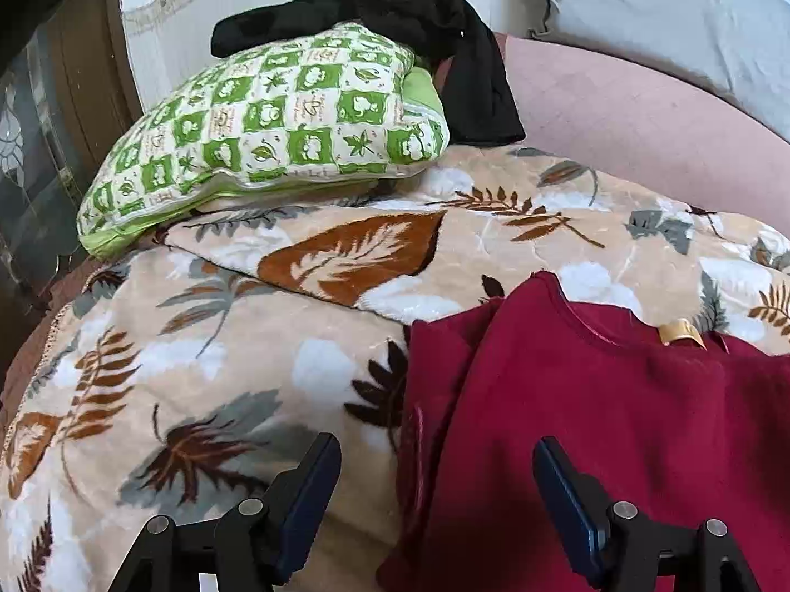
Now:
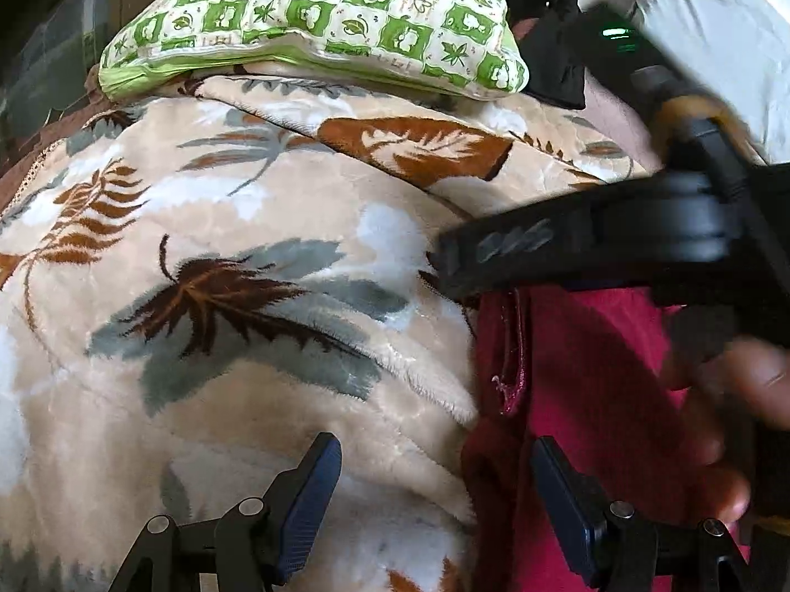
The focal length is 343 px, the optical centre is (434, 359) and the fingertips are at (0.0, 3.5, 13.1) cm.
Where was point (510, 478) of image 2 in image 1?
[410, 591]
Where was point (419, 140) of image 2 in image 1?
[350, 249]
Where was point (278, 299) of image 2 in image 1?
[232, 456]
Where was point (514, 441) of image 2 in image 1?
[410, 564]
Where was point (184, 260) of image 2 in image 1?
[169, 429]
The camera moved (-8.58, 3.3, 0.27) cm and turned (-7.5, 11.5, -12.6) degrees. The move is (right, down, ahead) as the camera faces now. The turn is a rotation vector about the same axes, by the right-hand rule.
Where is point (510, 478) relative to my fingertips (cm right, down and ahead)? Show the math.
In image 1: (410, 591)
Lens distortion: too large to triangulate
Depth by eye ~ 12.4 cm
Right of the camera ~ 2.9 cm
Down from the camera ~ 4.6 cm
From the fingertips = (right, down, depth) - fingertips = (2.9, 4.6, 12.4) - (0.0, 3.5, 13.1) = (2.9, 1.1, -0.7) cm
If I closed now, would that point be between the fingertips? maybe
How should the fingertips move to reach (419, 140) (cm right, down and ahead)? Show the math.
In image 1: (350, 249)
Lens distortion: noticeable, but triangulation still works here
With the camera's turn undone = (350, 249) rotated by (7.5, -11.5, 12.6) degrees = (301, 161)
Parallax in x = 301 - 419 = -118 px
Pixels from centre = 301 - 434 = -133 px
Depth = (focal length * move right - pixels from centre * move ahead) / parallax = (343 * (-8.58) - (-133) * 0.27) / (-118) = (-2942.94 - (-35.91)) / (-118) = -2907.03 / (-118) = 24.6 cm
Right of the camera ~ -1.3 cm
Down from the camera ~ -18.3 cm
From the fingertips = (right, down, depth) - fingertips = (-1.3, -18.3, 24.6) - (0.0, 3.5, 13.1) = (-1.3, -21.8, 11.5) cm
If I closed now, would that point be between the fingertips? no
